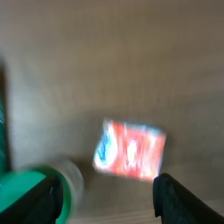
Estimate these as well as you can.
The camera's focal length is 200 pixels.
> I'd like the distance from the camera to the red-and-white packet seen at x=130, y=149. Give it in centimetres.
23.3 cm
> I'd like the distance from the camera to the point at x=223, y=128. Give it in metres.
0.255 m
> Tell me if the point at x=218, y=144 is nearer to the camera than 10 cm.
no
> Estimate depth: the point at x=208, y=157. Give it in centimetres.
25.2 cm
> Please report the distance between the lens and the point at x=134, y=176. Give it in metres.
0.230 m
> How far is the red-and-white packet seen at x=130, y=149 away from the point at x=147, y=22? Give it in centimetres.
17.6 cm
